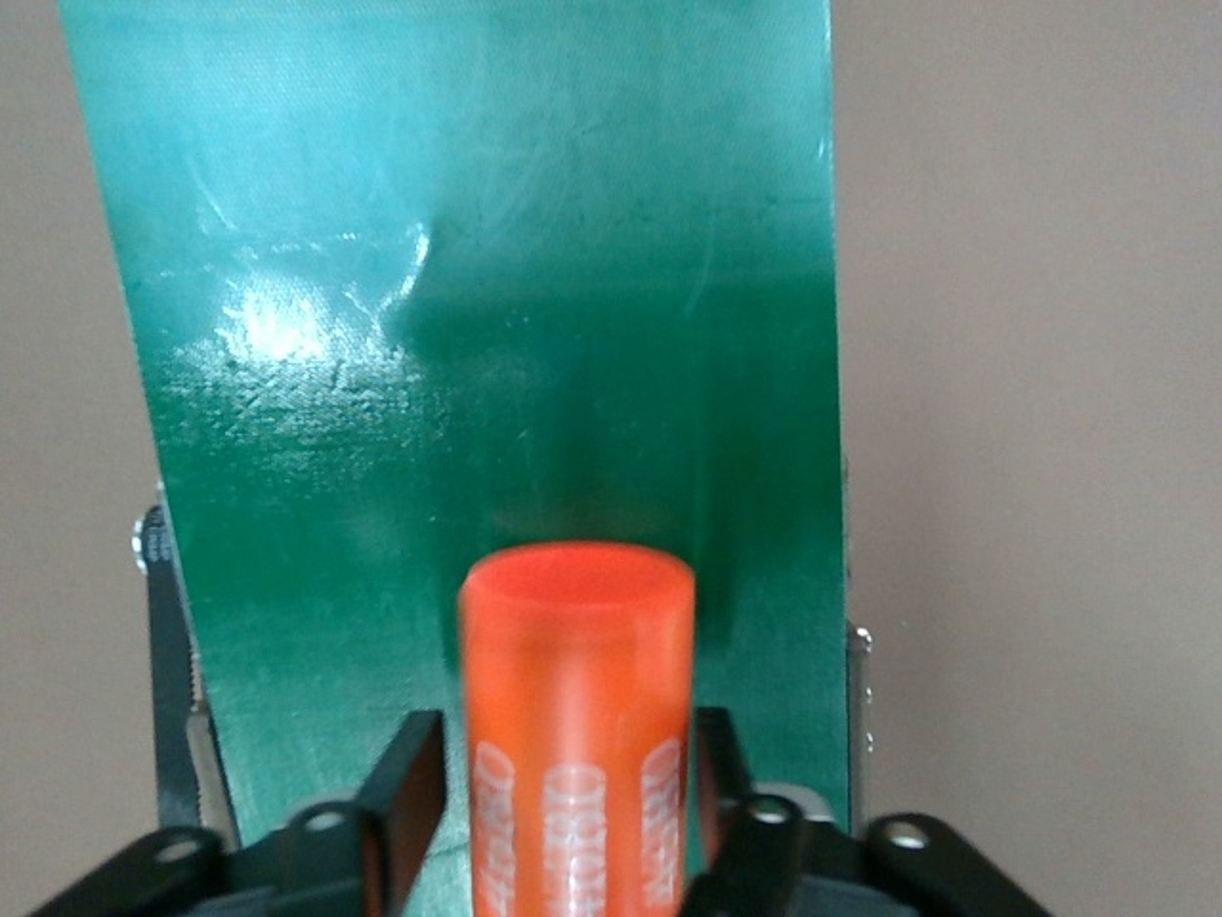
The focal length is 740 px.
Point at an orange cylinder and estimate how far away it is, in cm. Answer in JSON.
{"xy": [575, 625], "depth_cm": 12.3}
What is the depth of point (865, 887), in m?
0.103
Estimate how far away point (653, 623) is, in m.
0.128
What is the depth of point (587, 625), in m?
0.123
